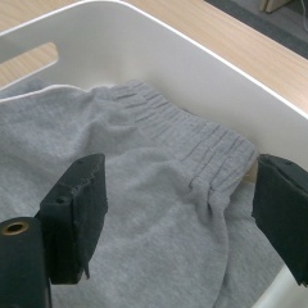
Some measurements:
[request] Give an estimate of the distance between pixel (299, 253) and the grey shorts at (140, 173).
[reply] 0.138 m
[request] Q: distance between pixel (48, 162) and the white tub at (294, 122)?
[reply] 0.165 m
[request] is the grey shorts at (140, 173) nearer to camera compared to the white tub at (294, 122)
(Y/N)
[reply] N
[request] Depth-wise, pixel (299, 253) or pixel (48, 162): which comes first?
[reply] Pixel (299, 253)
